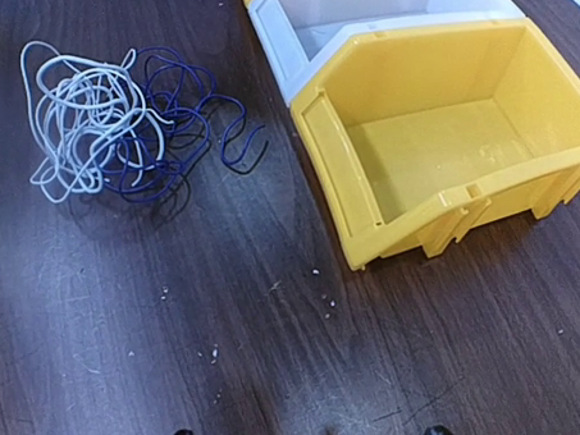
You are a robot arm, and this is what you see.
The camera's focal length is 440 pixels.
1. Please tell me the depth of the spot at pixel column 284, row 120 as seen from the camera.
12.2 in
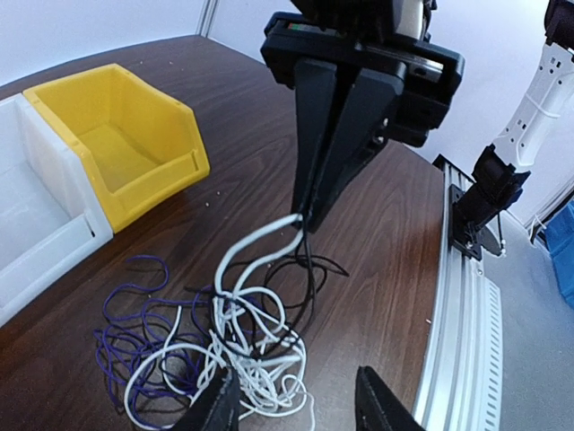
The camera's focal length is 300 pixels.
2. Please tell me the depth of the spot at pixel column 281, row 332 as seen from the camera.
9.3 in
